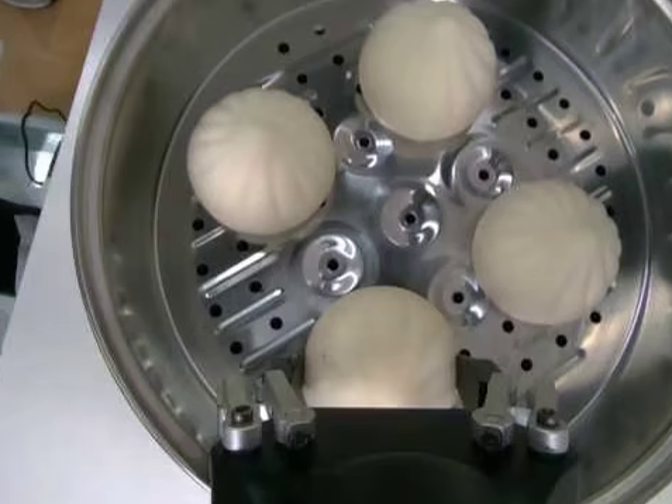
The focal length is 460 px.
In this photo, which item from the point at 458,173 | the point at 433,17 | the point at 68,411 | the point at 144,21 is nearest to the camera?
the point at 144,21

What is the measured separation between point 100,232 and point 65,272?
24.7 cm

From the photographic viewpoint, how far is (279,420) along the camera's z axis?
0.492ft

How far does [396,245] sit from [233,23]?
0.151 m

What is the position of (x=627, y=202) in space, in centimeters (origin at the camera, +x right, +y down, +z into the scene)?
(16.8, -2.9, 25.7)

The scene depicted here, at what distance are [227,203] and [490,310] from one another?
155 mm

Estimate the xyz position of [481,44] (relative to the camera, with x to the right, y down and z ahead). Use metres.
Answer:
(0.075, -0.107, 0.235)

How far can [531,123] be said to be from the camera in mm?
272

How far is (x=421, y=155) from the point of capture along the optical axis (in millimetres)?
269

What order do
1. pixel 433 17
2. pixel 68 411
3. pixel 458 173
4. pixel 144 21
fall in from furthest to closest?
pixel 68 411, pixel 458 173, pixel 433 17, pixel 144 21

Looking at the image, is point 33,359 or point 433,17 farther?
point 33,359

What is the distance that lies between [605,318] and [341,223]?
6.22 inches

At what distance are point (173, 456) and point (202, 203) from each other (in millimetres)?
133

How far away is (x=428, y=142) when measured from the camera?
0.269m

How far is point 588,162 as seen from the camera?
26.6 centimetres

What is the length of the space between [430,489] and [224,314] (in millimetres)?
159

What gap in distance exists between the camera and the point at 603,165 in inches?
10.41

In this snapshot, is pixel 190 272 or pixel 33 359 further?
pixel 33 359

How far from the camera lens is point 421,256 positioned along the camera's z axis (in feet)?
0.858

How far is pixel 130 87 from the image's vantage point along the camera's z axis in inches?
8.22

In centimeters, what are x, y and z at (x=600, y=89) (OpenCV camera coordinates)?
(15.7, -9.6, 26.4)

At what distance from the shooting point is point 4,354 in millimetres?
390

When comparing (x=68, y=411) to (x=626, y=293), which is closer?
(x=626, y=293)
